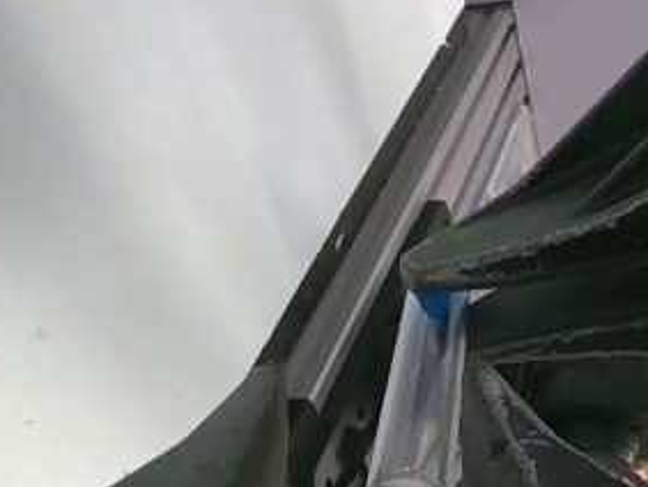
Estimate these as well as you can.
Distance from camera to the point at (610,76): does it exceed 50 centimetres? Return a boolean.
true
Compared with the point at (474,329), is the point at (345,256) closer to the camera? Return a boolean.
false
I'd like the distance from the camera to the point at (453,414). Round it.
15 centimetres
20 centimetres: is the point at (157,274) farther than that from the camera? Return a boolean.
true
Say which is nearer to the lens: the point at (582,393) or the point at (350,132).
the point at (582,393)
